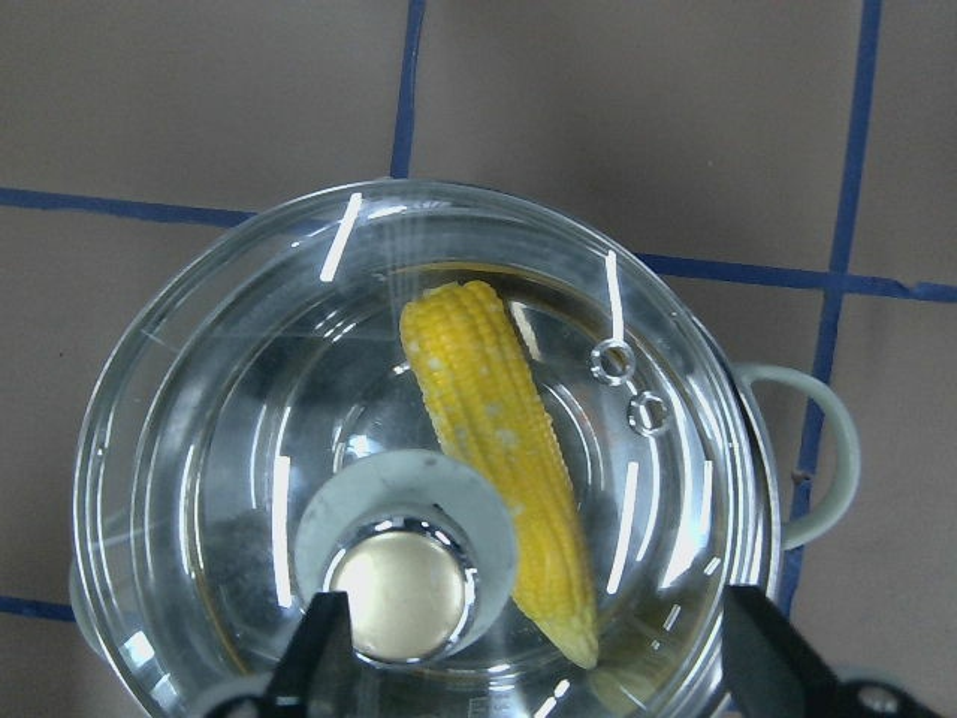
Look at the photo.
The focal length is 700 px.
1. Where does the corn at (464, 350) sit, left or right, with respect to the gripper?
Left.
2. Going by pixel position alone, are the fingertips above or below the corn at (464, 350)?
Below.
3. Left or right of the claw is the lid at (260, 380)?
Left.
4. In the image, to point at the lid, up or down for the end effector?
Up.
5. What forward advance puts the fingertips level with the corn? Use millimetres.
130mm.
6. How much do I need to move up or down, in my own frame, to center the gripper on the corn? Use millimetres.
Up by 47mm.
